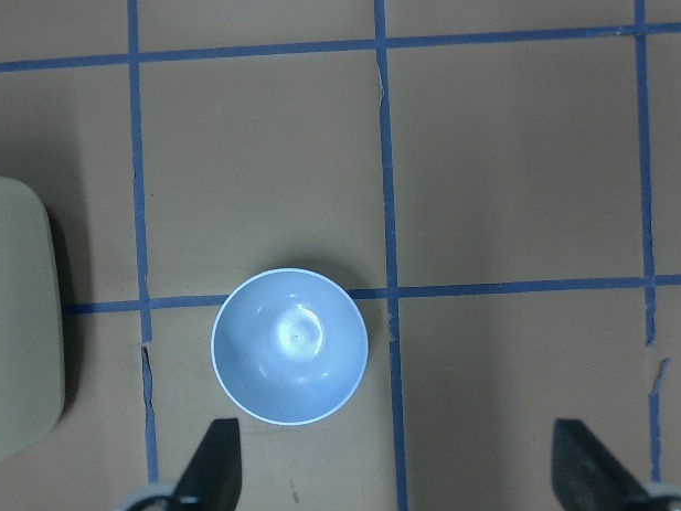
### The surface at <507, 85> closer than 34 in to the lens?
yes

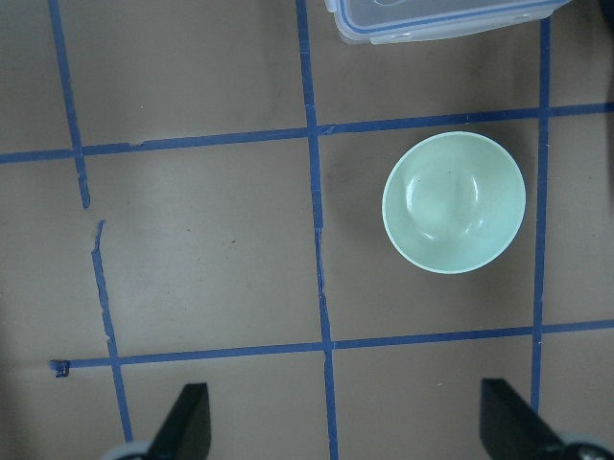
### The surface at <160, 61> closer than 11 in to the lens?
no

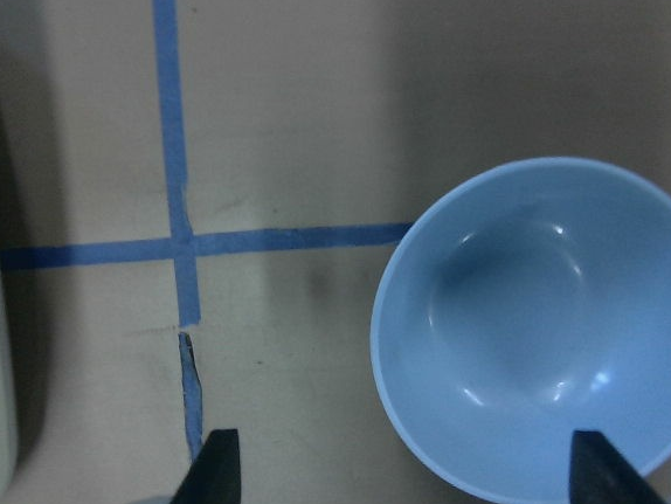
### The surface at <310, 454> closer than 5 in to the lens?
no

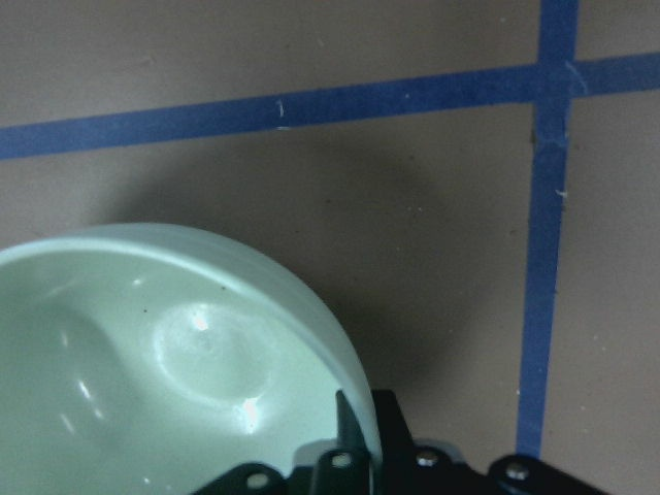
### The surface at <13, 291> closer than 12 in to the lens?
yes

